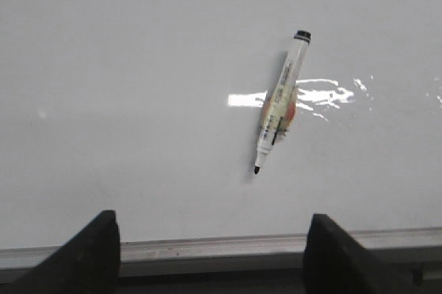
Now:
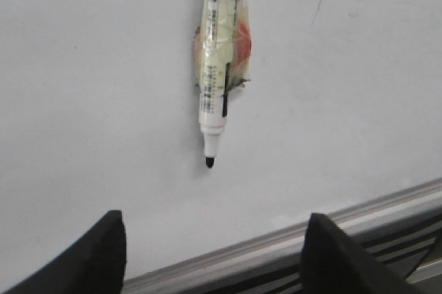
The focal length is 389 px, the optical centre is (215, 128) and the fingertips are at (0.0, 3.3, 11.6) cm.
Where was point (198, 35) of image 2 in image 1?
[269, 101]
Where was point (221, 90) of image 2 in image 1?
[275, 129]
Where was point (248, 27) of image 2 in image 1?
[295, 104]
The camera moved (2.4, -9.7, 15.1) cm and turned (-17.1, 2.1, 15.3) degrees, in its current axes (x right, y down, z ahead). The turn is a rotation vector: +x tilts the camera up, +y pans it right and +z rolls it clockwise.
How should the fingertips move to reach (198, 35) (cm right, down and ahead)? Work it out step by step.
Match in image 1: (269, 101)
Lens distortion: small
Corrected for the turn = (269, 101) rotated by (17.1, -2.1, -15.3) degrees = (232, -33)
Shift in y = -33 - 35 = -68 px
Pixels from centre = -33 - 128 = -161 px
Depth = (focal length · move down - pixels from centre · move ahead) / shift = (389 · (-9.7) - (-161) · 15.1) / (-68) = (-3773.3 - (-2431.1)) / (-68) = -1342.2 / (-68) = 19.7 cm
Right of the camera = (x - centre x) · depth / focal length = (198 - 215) · 19.7 / 389 = -0.9 cm
Down from the camera = (y - centre y) · depth / focal length = (35 - 128) · 19.7 / 389 = -4.7 cm
From the fingertips = (right, down, depth) - fingertips = (-0.9, -4.7, 19.7) - (0.0, 3.3, 11.6) = (-0.9, -8.0, 8.1) cm
Between the fingers? no
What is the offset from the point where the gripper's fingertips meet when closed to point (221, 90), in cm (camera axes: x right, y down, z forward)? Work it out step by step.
Match in image 1: (275, 129)
Lens distortion: small
Corrected for the turn = (275, 129) rotated by (17.1, -2.1, -15.3) degrees = (245, -4)
Shift in y = -4 - 90 = -94 px
Pixels from centre = -4 - 128 = -132 px
Depth = (focal length · move down - pixels from centre · move ahead) / shift = (389 · (-9.7) - (-132) · 15.1) / (-94) = (-3773.3 - (-1993.2)) / (-94) = -1780.1 / (-94) = 18.9 cm
Right of the camera = (x - centre x) · depth / focal length = (221 - 215) · 18.9 / 389 = 0.3 cm
Down from the camera = (y - centre y) · depth / focal length = (90 - 128) · 18.9 / 389 = -1.8 cm
From the fingertips = (right, down, depth) - fingertips = (0.3, -1.8, 18.9) - (0.0, 3.3, 11.6) = (0.3, -5.1, 7.3) cm
Between the fingers? no
